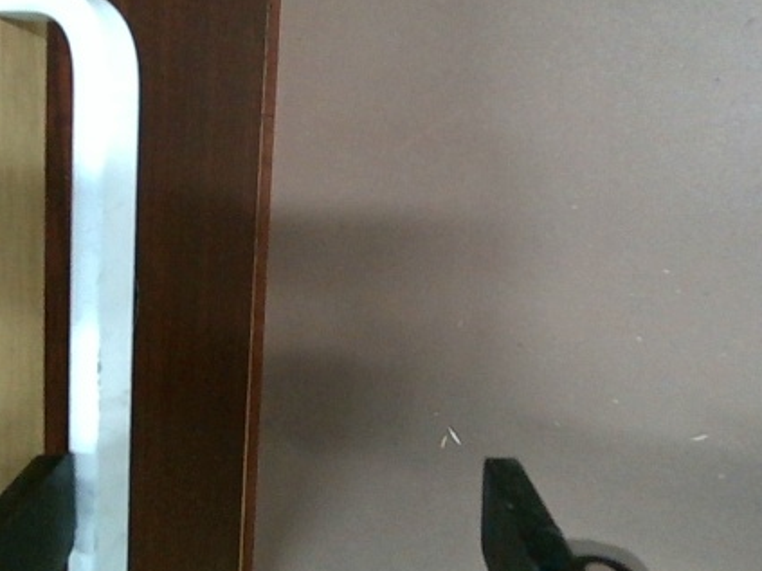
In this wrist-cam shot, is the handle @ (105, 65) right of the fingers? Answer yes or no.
no
